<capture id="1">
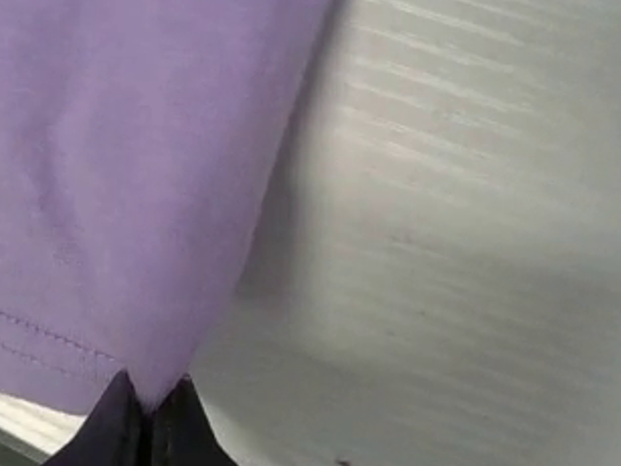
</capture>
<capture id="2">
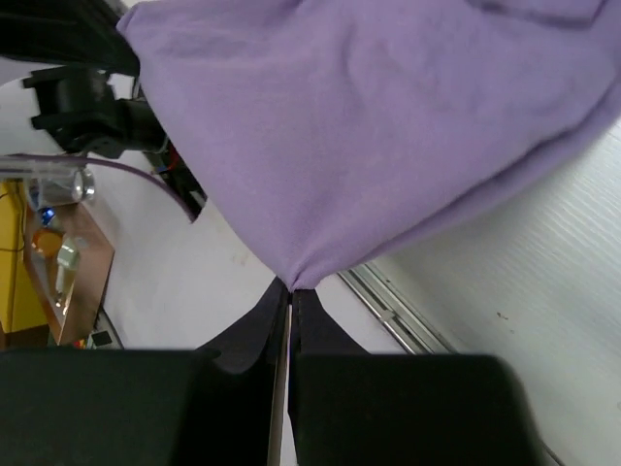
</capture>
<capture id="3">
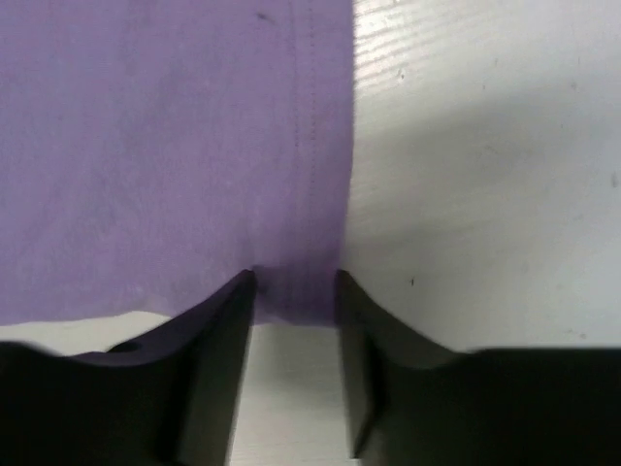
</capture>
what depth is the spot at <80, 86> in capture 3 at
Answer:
The spot at <80, 86> in capture 3 sits about 13.8 centimeters away.
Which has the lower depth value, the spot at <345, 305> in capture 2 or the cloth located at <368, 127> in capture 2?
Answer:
The cloth located at <368, 127> in capture 2 is closer.
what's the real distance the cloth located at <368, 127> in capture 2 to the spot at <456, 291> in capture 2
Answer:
My estimate is 13.1 centimeters.
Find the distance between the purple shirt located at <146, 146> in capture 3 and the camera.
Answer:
About 14.2 centimeters.
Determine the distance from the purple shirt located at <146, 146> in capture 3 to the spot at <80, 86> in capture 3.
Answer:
The distance is about 3.1 centimeters.
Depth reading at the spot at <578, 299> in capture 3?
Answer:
About 14.0 centimeters.
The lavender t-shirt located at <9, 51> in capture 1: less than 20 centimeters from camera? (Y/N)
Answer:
Y.
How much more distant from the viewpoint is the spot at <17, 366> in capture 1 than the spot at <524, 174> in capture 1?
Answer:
3.5 centimeters.
